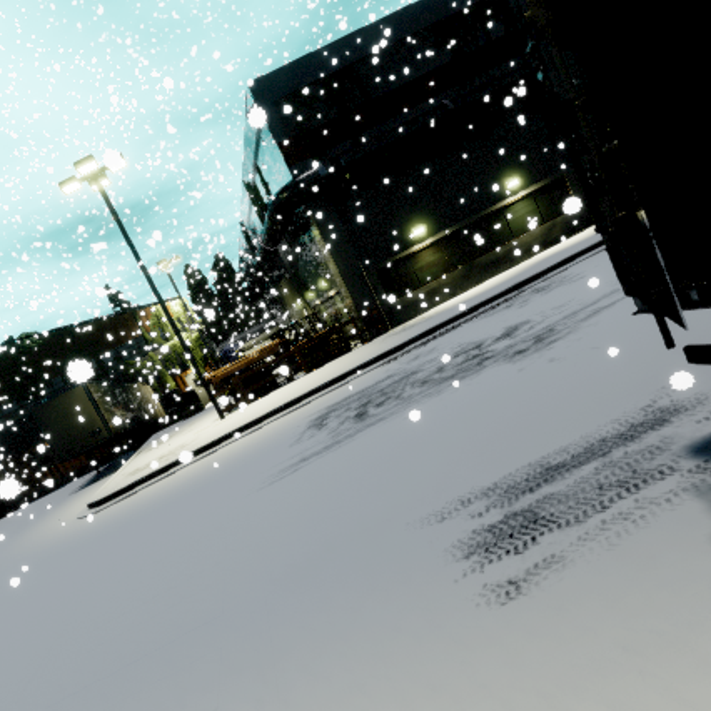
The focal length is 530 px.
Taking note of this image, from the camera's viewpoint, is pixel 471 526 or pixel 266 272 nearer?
pixel 471 526

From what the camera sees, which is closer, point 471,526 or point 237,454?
point 471,526

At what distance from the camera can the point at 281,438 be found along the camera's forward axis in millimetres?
12105

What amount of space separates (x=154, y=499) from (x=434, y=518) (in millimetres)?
9136

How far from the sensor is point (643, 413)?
5.21 m

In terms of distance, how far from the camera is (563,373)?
293 inches

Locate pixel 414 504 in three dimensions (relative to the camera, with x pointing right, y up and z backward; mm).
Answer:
(576, -1520, -5348)

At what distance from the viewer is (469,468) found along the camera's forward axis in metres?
5.66

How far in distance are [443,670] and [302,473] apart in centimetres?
557

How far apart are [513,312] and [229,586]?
34.9 ft

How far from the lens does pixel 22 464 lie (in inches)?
1371

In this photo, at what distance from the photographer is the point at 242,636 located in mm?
4241

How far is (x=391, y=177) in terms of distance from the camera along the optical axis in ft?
75.2

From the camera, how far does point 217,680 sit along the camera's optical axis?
148 inches

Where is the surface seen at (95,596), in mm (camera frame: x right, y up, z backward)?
(-3713, -3451, -6937)

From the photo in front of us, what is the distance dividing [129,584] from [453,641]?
538 cm

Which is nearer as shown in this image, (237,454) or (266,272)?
(237,454)

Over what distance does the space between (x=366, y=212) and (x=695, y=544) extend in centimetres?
2068

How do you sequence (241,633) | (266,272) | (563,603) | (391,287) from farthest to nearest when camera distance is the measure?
(266,272) > (391,287) > (241,633) > (563,603)

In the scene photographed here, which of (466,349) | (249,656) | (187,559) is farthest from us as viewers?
(466,349)

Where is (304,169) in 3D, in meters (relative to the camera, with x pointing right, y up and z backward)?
(-2.14, 7.23, -21.90)

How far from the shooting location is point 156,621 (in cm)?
525

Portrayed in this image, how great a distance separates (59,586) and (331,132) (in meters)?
19.4
